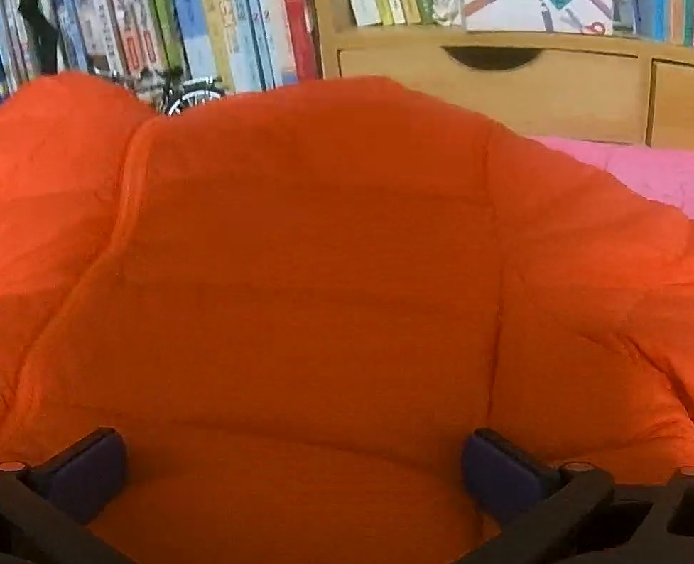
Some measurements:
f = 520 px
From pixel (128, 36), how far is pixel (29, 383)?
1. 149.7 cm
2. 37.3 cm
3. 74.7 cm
2. 37.3 cm
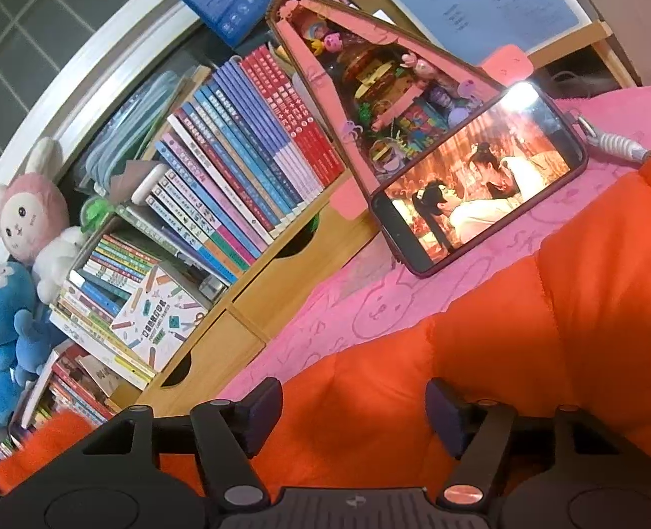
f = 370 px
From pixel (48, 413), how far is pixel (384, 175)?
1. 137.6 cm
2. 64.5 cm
2. 64.5 cm
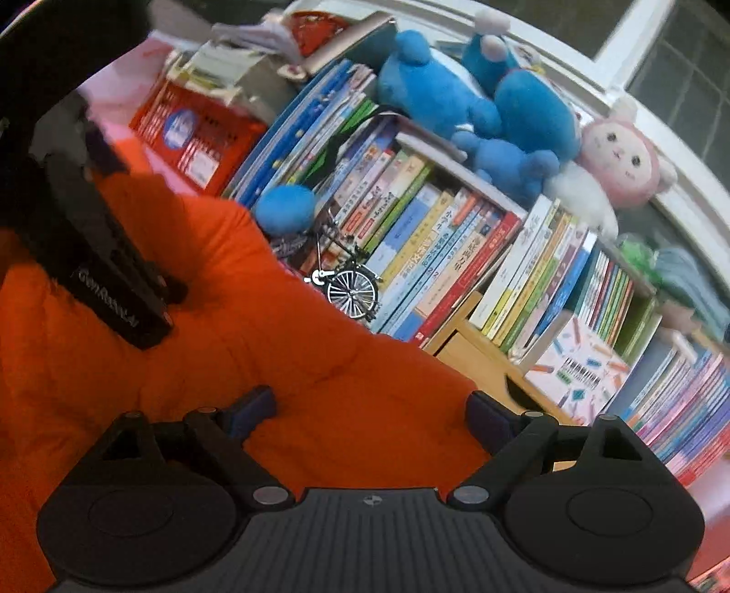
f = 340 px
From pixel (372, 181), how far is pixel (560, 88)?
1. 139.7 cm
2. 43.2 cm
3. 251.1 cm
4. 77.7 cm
2. 43.2 cm
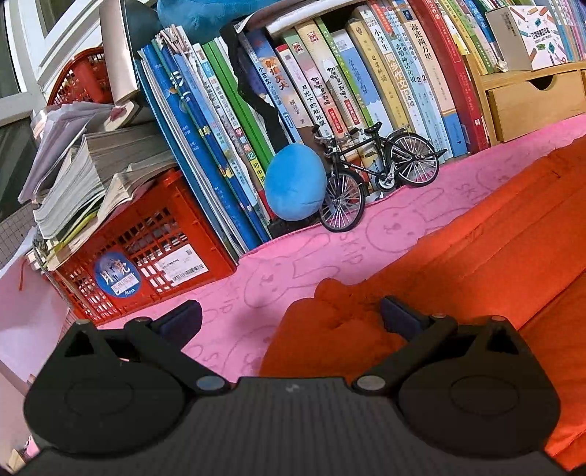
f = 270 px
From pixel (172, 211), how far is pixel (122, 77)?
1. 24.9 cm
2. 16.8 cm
2. 16.8 cm
